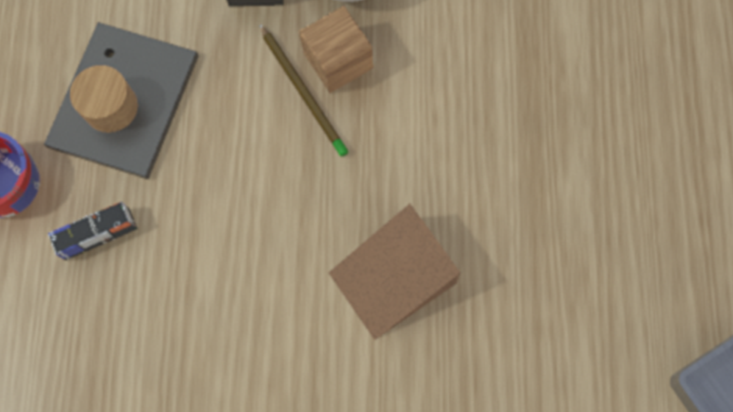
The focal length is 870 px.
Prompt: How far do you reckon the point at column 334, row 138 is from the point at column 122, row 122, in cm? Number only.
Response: 17

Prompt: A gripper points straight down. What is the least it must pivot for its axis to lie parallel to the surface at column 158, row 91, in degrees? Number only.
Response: 90

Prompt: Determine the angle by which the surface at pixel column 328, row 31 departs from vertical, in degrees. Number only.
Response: 90

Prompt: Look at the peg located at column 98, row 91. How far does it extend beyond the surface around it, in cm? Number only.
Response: 3

